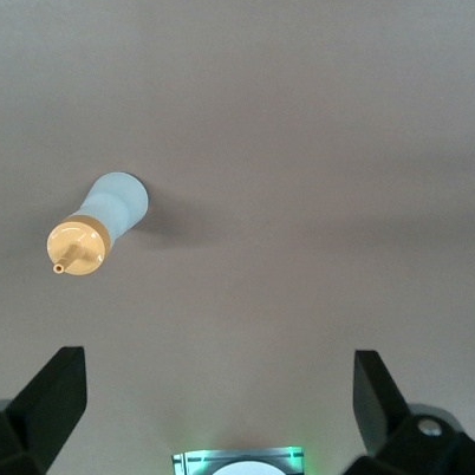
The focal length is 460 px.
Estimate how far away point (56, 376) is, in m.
0.128
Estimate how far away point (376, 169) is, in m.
0.562
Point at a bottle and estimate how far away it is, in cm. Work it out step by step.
Location: (80, 241)
Edges: (78, 210), (114, 242)
Size in pixels = √((114 - 78)² + (242 - 210)²) = 48 px
True size ≈ 4.6 cm
Depth = focal length × true size / size in pixels = 460 × 4.6 / 48 = 44.1 cm
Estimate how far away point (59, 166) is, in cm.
55.4
